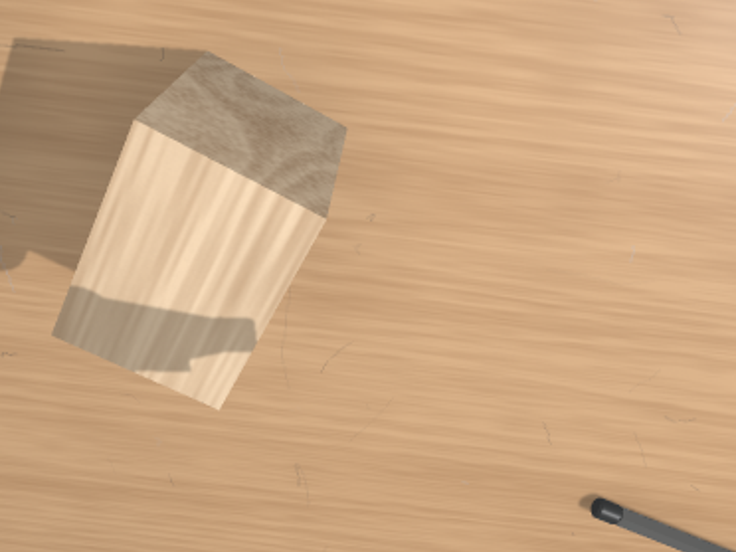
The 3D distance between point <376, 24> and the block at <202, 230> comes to 8.1 cm.
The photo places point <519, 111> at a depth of 21.8 cm.
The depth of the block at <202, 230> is 16.7 cm.
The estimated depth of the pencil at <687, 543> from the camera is 28.2 cm.
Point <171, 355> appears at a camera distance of 18.2 cm.
